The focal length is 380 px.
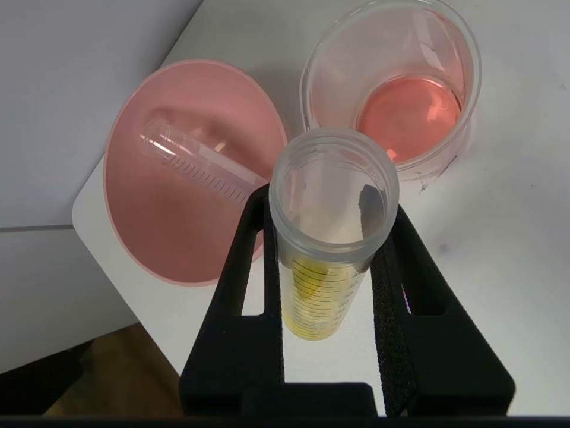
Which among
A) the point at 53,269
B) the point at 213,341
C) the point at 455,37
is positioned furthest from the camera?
the point at 53,269

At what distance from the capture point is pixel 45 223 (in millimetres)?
394

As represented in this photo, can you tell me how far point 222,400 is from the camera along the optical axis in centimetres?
6.6

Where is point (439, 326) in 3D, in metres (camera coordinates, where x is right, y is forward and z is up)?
(0.030, 0.075, -0.022)

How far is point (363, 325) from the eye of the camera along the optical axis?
28.7 cm

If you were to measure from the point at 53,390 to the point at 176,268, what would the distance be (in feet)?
3.188

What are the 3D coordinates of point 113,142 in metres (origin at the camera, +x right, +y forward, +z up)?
(-0.126, 0.280, 0.052)

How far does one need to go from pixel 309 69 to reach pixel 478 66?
0.074 meters

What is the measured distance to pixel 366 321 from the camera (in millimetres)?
285

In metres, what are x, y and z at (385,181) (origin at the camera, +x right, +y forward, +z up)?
(0.028, 0.106, 0.009)

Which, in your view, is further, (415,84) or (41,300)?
(41,300)

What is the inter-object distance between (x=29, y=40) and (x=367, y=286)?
0.292m

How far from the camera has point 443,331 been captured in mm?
73

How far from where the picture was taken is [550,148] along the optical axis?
236 mm

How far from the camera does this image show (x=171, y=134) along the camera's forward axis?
11.45 inches

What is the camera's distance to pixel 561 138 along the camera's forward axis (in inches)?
9.16

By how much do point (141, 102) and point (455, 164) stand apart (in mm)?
225

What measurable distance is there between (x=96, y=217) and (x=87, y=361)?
133.0cm

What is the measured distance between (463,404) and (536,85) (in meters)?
0.244

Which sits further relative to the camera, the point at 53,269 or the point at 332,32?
the point at 53,269

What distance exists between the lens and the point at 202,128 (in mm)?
308

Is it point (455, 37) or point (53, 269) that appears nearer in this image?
point (455, 37)

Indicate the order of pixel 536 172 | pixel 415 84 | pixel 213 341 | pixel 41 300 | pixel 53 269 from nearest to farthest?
pixel 213 341 → pixel 536 172 → pixel 415 84 → pixel 53 269 → pixel 41 300
